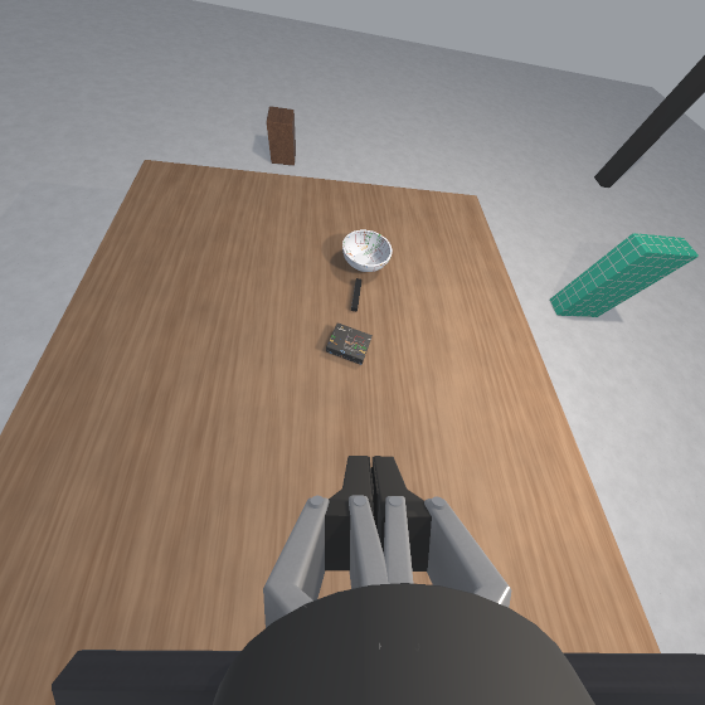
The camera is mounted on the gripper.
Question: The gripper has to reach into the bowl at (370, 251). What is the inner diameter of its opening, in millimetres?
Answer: 97

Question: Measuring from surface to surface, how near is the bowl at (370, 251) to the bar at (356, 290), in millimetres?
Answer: 16

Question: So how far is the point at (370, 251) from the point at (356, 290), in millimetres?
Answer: 122

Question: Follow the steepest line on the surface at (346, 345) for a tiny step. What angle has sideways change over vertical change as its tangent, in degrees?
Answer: 89

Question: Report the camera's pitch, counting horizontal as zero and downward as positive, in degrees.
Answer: 62

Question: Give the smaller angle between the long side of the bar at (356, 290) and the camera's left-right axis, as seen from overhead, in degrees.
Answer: 83

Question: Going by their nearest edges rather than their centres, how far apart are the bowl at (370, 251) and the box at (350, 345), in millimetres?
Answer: 134

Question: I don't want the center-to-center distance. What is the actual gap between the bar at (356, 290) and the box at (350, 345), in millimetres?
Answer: 50

